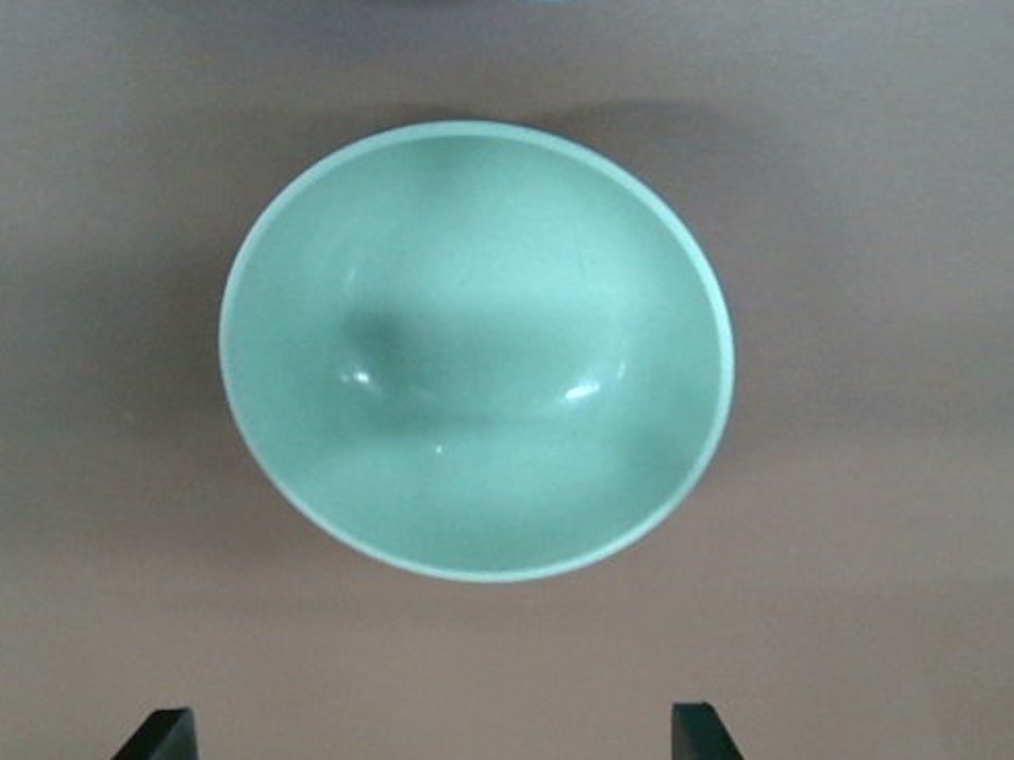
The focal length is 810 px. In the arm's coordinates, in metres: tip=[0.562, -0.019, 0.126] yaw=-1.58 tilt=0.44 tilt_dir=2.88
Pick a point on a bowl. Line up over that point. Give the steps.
Bowl: pixel (475, 346)
Spot straight below the gripper: (494, 417)
Offset right in the image ≈ -0.006 m
Offset up in the image ≈ 0.023 m
Image right, in the arm's axes = (cos(yaw), sin(yaw)) = (cos(-1.58), sin(-1.58)) = (-0.009, -1.000)
Image up, in the arm's axes = (-sin(yaw), cos(yaw)) = (1.000, -0.009)
Move = offset right × image right + offset up × image up = -0.006 × (-0.009, -1.000) + 0.023 × (1.000, -0.009) = (0.023, 0.006) m
Target = tip + move = (0.562, -0.019) + (0.023, 0.006) = (0.585, -0.013) m
Length of the move = √(0.023² + 0.006²) = 0.024 m
Lined up already (within 0.02 m)? 0.024 ≥ 0.02, so no
